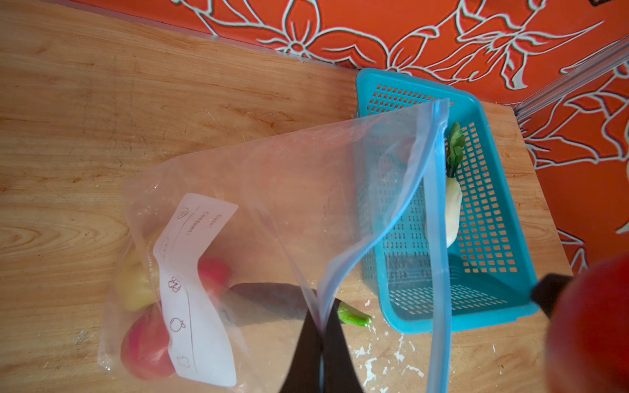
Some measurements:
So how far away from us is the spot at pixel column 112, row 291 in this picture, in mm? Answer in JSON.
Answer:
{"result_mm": 258}
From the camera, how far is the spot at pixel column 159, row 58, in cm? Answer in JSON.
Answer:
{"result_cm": 36.8}
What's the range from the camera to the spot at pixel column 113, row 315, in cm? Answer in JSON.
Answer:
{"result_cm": 25.1}
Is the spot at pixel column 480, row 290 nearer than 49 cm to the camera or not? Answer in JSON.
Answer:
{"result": true}
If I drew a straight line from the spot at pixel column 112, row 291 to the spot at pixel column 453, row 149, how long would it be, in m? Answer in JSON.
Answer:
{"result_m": 0.553}
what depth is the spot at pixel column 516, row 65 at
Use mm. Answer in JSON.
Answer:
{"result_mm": 537}
